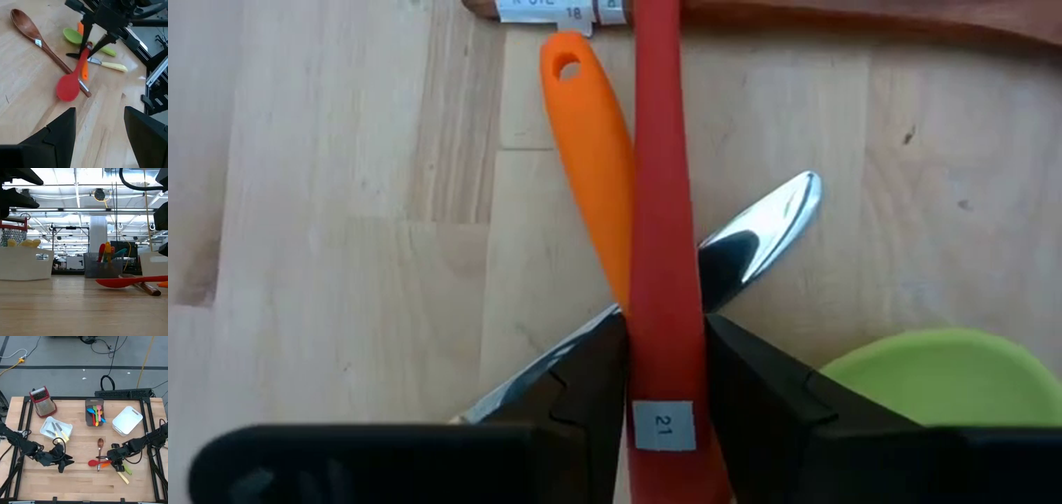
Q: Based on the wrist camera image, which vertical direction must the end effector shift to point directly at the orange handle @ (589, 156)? up
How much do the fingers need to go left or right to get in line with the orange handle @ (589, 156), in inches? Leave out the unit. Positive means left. 0.7
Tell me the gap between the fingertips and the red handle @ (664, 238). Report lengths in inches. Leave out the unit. 1.1
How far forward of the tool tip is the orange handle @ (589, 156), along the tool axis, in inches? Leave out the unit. 0.5
